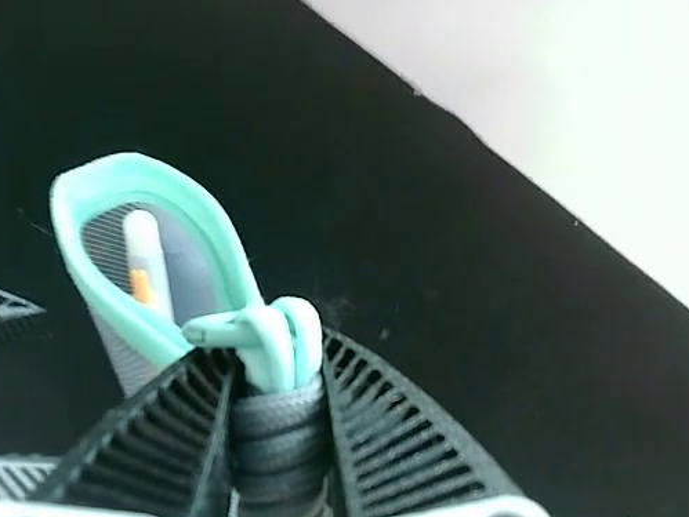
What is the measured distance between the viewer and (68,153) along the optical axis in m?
0.48

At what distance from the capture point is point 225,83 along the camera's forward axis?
0.56 meters

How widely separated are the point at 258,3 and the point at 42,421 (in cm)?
45.7

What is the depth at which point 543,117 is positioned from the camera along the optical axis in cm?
53.7

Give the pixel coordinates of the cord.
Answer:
(274,332)

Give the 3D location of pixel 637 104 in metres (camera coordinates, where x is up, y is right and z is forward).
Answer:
(0.117, 0.221, 0.475)

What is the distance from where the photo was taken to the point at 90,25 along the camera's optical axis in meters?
0.56

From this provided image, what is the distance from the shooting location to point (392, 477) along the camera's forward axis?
0.09 meters

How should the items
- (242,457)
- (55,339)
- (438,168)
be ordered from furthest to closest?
(438,168), (55,339), (242,457)

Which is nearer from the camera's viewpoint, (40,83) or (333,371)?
(333,371)

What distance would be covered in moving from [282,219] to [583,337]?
0.809 ft

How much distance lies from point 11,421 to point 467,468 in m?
0.35

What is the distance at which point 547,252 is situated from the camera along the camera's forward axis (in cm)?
52.1

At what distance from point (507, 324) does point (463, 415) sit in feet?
0.28

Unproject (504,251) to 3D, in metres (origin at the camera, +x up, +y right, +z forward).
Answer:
(0.006, 0.131, 0.512)

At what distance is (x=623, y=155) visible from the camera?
0.50 m

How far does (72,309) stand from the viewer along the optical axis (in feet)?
1.34

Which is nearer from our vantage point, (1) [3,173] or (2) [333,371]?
(2) [333,371]
